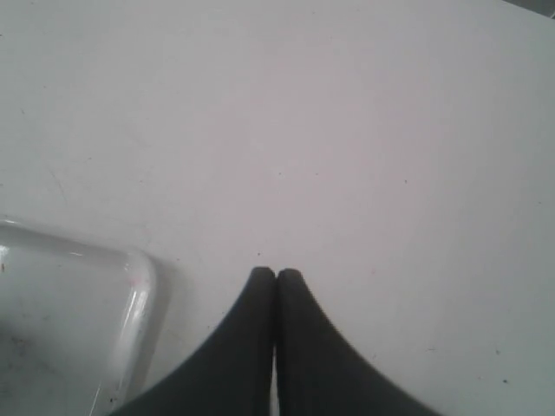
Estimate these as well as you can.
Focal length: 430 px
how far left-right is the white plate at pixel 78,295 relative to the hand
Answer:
Left: 5.3 in
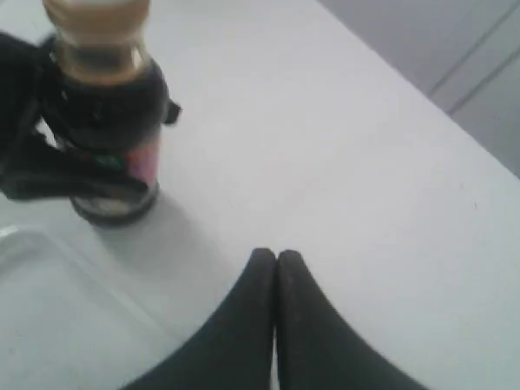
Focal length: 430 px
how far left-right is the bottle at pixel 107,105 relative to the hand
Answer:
Left: 3.0 in
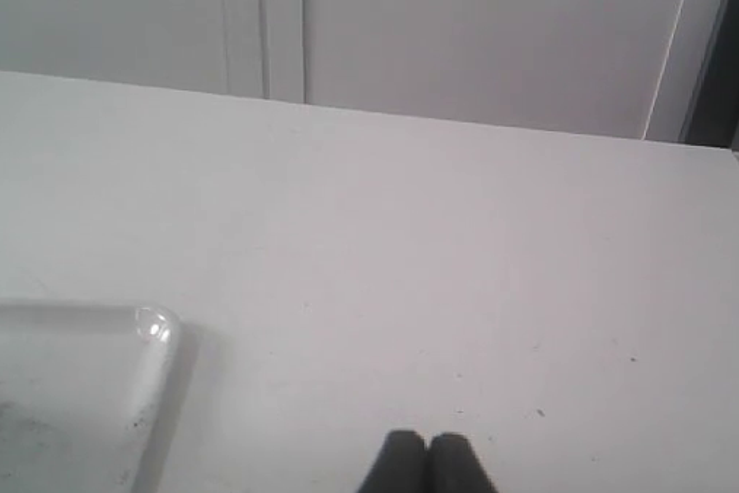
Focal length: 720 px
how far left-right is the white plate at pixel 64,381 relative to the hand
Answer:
Left: 7.0 in
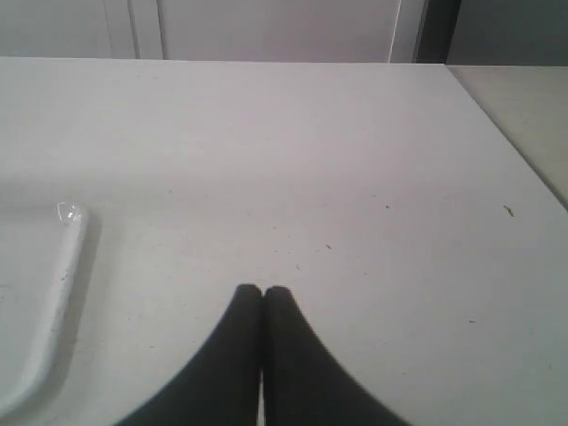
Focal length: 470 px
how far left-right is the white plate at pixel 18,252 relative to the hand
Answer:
Left: 7.3 in
